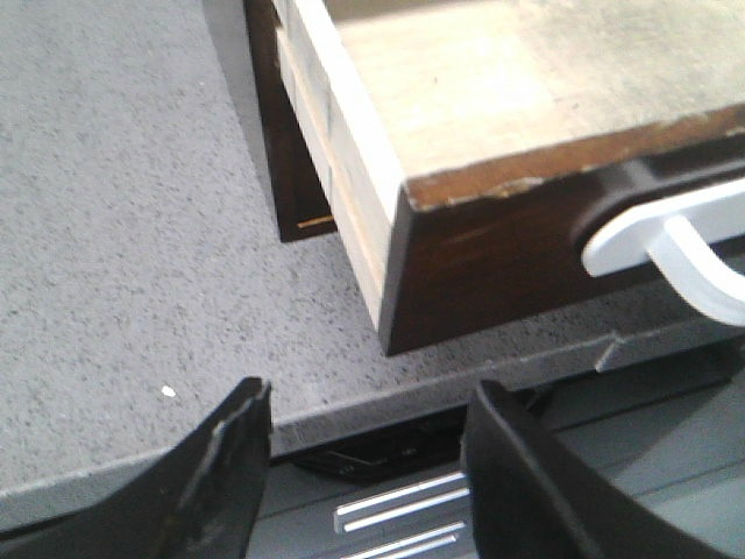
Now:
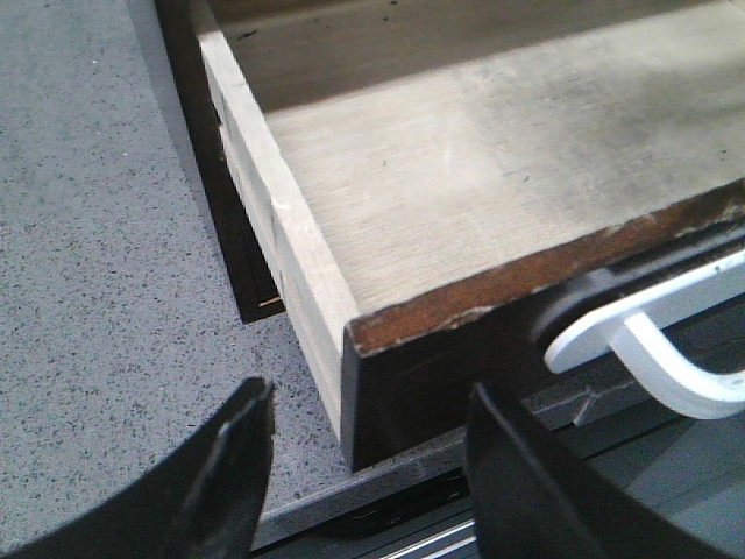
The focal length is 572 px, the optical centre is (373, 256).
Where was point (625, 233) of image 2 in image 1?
[677, 127]
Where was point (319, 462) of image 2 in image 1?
[346, 374]
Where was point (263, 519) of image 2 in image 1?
[291, 418]
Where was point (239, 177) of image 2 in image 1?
[294, 80]
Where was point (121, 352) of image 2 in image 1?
[165, 258]
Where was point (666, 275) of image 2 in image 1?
[712, 183]
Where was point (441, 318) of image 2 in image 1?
[493, 184]
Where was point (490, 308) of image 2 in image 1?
[540, 180]
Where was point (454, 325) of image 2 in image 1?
[505, 193]
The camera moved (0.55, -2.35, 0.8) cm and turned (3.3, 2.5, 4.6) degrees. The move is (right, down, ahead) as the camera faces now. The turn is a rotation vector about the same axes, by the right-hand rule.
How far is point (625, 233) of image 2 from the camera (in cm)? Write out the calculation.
In image 1: (677, 127)
Lens distortion: small
With the camera's turn undone = (677, 127) rotated by (-3.3, -2.5, -4.6) degrees = (633, 141)
Disparity in y = 141 − 233 = -92 px
Pixels from centre = 141 − 256 = -115 px
Depth = (focal length × move down − pixels from centre × move ahead) ÷ disparity = (572 × (-2.35) − (-115) × 0.8) ÷ (-92) = (-1344.2 − (-92)) ÷ (-92) = -1252.2 ÷ (-92) = 13.6 cm
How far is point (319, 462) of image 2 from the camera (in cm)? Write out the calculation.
In image 1: (346, 374)
Lens distortion: small
With the camera's turn undone = (346, 374) rotated by (-3.3, -2.5, -4.6) degrees = (331, 412)
Disparity in y = 412 − 462 = -50 px
Pixels from centre = 412 − 256 = 156 px
Depth = (focal length × move down − pixels from centre × move ahead) ÷ disparity = (572 × (-2.35) − 156 × 0.8) ÷ (-50) = (-1344.2 − 124.8) ÷ (-50) = -1469 ÷ (-50) = 29.4 cm
